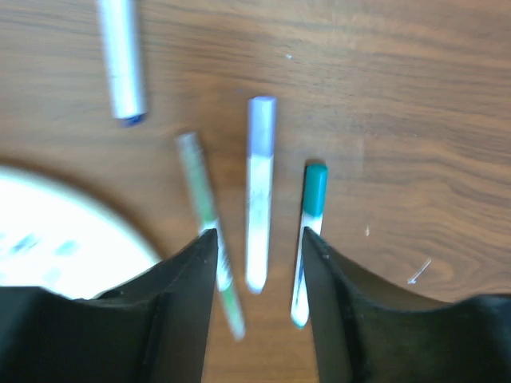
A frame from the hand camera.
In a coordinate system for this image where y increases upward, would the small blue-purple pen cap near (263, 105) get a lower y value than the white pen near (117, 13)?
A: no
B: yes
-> B
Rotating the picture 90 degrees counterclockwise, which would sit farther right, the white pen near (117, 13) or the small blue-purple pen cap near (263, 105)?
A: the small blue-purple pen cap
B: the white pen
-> A
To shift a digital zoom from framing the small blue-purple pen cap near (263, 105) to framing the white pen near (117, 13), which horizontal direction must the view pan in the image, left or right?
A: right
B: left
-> B
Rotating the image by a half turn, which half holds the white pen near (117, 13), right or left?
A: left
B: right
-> B
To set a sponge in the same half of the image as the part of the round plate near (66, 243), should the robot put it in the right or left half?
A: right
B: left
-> B
